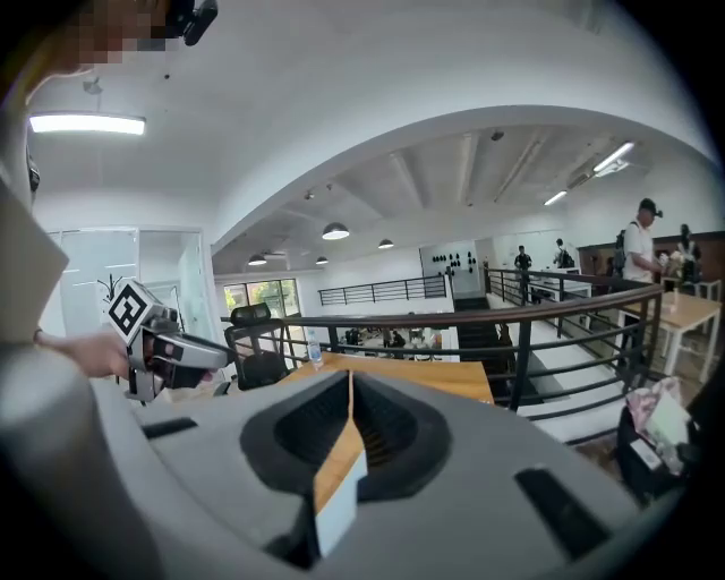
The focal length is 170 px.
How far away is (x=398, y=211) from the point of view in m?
5.83

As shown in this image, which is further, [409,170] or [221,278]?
[221,278]

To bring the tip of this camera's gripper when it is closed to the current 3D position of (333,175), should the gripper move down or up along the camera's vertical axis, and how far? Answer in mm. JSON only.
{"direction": "up", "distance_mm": 1002}

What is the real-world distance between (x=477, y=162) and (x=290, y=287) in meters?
8.24

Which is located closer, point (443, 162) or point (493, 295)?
point (443, 162)

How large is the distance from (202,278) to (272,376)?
193.3 centimetres

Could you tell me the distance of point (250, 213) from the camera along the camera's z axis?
5.276 feet

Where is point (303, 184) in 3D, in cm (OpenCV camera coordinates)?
(-42.5, -91.0, 131.0)

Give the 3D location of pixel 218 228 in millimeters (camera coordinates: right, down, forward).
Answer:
(-1990, -909, 2074)

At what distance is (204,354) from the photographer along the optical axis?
0.18m

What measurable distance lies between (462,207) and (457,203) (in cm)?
27.1

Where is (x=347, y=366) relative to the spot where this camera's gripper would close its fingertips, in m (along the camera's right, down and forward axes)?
(-0.024, 0.400, 0.848)

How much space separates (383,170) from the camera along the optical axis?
344.0 cm

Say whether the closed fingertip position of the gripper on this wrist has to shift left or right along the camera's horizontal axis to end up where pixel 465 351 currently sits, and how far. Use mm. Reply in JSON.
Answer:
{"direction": "right", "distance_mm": 675}

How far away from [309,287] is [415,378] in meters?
8.14

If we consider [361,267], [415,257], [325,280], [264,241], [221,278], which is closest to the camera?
[221,278]

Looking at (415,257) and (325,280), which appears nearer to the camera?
(415,257)

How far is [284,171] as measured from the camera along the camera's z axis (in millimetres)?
1286

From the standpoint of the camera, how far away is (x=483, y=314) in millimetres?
802

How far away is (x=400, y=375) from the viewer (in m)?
0.78

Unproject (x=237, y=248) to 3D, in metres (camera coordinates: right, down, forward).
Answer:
(-3.841, -1.366, 5.016)

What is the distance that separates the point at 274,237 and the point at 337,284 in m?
3.64

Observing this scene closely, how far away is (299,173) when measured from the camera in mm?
1204

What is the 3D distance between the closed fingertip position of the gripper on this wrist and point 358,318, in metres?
1.11

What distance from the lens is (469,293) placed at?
638.9 centimetres

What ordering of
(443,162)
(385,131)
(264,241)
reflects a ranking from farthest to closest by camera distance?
(264,241) > (443,162) > (385,131)

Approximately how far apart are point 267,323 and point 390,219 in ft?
20.85
